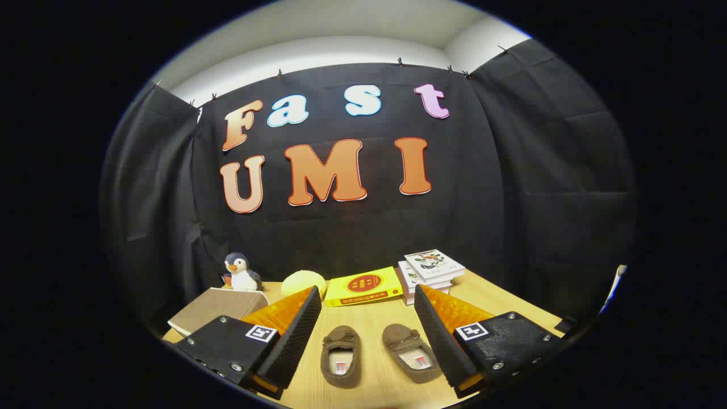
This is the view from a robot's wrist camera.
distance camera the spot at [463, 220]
89.8 cm
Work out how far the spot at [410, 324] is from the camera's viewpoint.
42.7 cm
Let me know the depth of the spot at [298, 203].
82.3 cm
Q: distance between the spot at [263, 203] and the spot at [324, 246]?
38.8 cm
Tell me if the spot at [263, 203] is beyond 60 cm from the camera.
Yes
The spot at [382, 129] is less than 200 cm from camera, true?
Yes
